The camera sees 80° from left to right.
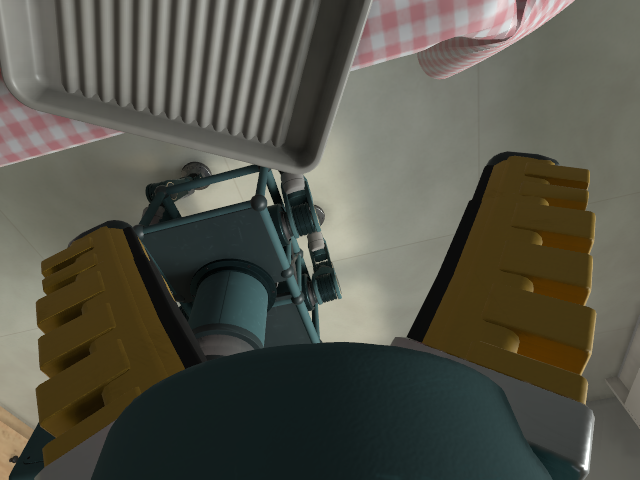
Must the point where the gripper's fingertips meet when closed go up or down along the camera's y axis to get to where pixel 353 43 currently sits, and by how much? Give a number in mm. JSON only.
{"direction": "up", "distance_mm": 175}

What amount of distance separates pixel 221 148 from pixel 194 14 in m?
0.12

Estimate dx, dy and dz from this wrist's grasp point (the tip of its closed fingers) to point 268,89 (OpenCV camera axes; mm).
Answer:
(-50, -151, 272)

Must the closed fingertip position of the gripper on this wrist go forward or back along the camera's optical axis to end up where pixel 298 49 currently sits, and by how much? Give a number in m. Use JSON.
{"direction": "forward", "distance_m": 0.250}

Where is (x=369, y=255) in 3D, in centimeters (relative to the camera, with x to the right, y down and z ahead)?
(19.3, 6.0, 149.8)

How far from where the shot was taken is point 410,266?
1541 mm

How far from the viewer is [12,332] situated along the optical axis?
165.7 cm

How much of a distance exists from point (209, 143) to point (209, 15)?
0.12 m

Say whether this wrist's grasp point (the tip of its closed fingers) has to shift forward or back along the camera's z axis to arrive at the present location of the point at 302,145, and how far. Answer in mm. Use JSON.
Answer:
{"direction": "forward", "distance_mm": 310}

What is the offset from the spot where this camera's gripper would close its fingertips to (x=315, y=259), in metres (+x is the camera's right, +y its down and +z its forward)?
(-0.012, 0.065, 1.126)

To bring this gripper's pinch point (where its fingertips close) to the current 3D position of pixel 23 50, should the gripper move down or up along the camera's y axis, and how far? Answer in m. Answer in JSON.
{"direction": "up", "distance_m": 0.171}

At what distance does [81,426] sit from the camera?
62 mm

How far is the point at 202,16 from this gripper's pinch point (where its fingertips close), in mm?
324

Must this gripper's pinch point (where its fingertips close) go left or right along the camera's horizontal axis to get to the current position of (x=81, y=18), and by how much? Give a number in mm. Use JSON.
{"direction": "left", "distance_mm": 211}

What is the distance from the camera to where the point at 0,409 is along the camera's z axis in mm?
1966

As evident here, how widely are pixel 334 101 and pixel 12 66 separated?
0.963ft

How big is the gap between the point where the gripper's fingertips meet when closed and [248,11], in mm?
316

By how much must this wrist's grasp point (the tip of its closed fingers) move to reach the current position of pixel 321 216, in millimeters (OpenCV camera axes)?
(8, -81, 1235)

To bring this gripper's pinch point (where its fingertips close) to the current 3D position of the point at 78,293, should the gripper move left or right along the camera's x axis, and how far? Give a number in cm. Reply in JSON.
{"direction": "left", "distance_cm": 5.2}

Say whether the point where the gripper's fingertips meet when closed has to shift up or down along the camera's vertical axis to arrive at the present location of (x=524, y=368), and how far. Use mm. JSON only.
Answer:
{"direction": "down", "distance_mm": 21}
